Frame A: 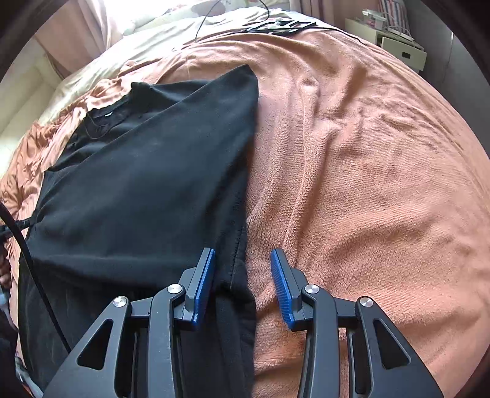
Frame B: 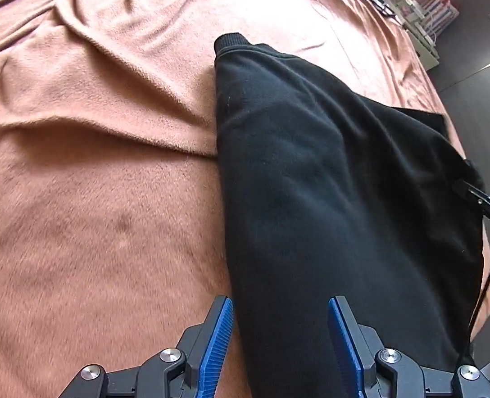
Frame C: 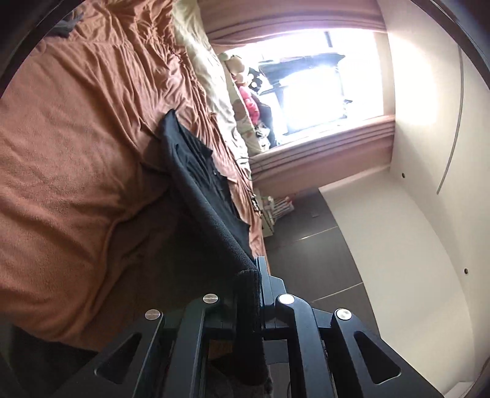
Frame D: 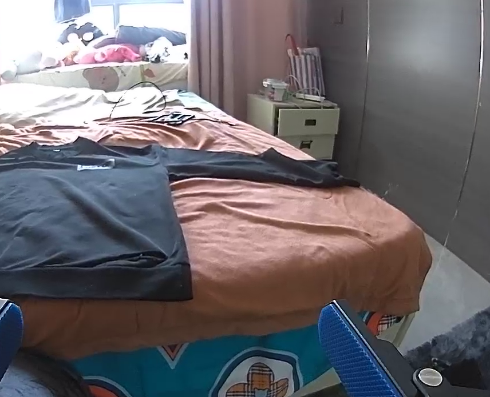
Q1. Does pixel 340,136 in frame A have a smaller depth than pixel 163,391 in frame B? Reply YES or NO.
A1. NO

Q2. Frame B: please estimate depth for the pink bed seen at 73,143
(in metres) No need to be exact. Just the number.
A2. 0.13

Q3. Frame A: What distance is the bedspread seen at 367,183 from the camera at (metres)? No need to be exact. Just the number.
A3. 0.13

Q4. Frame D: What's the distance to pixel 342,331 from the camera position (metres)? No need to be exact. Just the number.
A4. 0.10

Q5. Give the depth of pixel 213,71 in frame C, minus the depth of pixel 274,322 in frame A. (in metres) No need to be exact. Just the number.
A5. 0.75

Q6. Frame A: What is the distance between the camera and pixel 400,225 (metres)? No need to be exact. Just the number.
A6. 0.11

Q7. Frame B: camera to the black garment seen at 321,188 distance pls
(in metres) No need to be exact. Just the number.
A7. 0.16

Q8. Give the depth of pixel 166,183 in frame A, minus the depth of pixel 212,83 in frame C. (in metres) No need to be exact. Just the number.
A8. -0.70

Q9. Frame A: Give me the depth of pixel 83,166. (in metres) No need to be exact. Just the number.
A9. 0.21

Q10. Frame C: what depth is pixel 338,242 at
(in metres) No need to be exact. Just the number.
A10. 1.76

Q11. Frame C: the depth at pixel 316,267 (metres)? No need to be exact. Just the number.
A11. 1.69

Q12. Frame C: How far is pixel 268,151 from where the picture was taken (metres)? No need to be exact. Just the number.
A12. 1.80

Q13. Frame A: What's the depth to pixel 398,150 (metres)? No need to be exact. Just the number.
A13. 0.14

